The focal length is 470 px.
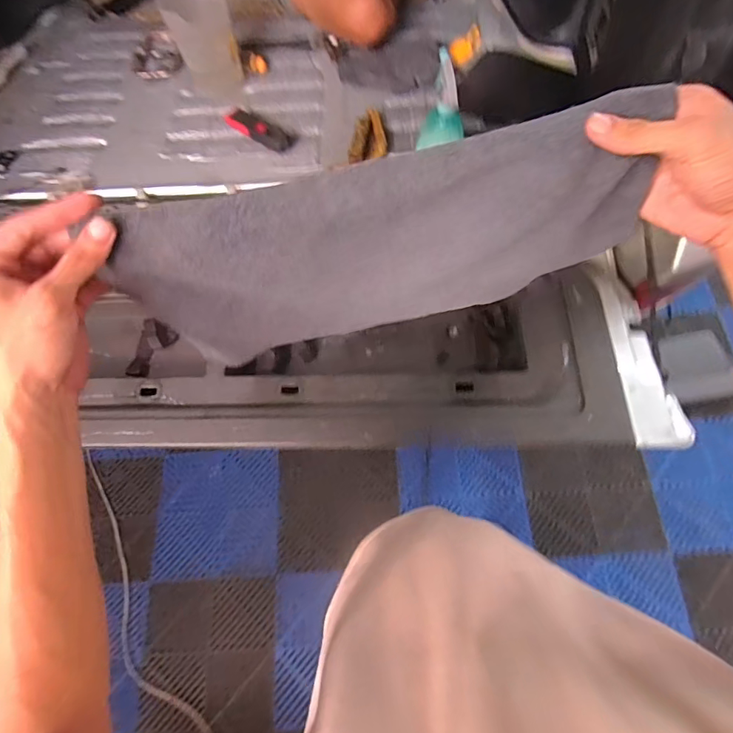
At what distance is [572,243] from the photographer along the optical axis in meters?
0.378

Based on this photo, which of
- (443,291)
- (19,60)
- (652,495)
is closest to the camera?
(443,291)

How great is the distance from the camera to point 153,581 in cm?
144.8

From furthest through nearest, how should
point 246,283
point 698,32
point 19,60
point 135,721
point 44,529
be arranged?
point 135,721 → point 19,60 → point 698,32 → point 246,283 → point 44,529

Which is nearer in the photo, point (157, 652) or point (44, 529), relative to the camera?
point (44, 529)

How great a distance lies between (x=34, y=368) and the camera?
280 mm

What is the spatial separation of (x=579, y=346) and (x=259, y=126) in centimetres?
74.7

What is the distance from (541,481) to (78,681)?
1.390 m

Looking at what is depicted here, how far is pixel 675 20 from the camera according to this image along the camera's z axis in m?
0.562

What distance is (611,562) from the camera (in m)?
1.381

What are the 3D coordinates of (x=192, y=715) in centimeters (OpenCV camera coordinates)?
(-48.7, 97.7, 130.9)

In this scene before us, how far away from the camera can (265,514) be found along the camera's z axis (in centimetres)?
149.6

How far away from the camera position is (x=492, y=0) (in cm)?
109.0

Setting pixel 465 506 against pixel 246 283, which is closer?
pixel 246 283

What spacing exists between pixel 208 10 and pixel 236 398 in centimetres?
78.4

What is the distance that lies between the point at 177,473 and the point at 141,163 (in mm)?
995

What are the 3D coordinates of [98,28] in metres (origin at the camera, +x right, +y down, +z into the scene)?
(-0.658, -0.829, 1.139)

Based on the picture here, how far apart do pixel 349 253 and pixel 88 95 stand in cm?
106.5

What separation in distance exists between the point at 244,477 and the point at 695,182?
4.825 ft

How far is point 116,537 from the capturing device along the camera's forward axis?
1.476m

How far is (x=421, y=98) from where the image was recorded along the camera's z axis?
0.975 metres

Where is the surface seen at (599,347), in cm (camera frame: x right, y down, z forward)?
(36.6, -3.1, 72.9)

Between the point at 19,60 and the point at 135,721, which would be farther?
the point at 135,721
